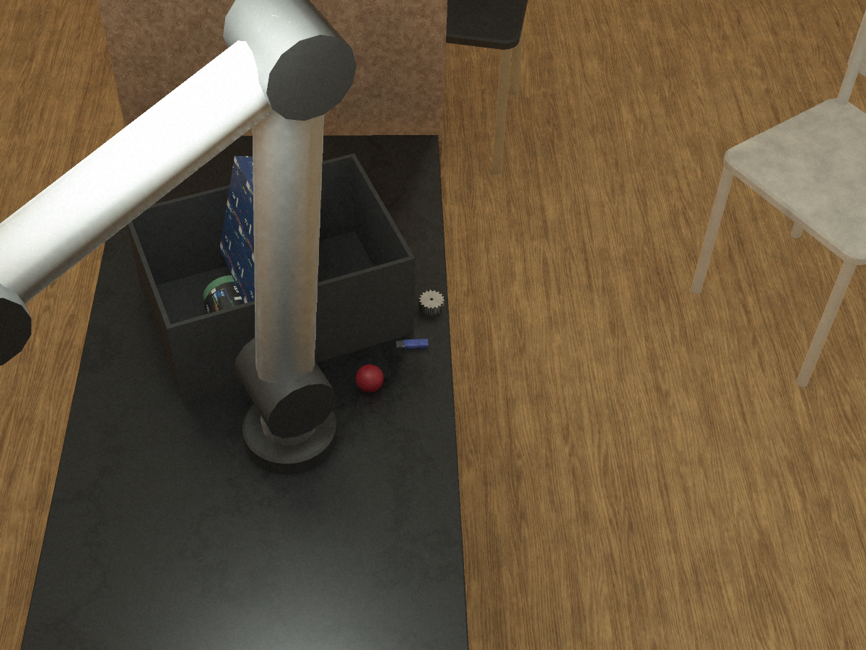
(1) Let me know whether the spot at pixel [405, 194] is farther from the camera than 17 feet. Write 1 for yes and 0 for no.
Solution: 0
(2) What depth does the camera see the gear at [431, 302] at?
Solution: approx. 6.4 feet
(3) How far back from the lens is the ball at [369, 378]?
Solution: approx. 5.9 feet
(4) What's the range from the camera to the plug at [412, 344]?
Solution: approx. 6.2 feet
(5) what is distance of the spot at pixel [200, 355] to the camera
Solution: approx. 5.8 feet
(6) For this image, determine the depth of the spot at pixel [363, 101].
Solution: approx. 7.3 feet
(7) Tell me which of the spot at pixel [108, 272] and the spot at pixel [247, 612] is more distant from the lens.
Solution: the spot at pixel [108, 272]
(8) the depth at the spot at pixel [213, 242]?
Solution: approx. 6.4 feet
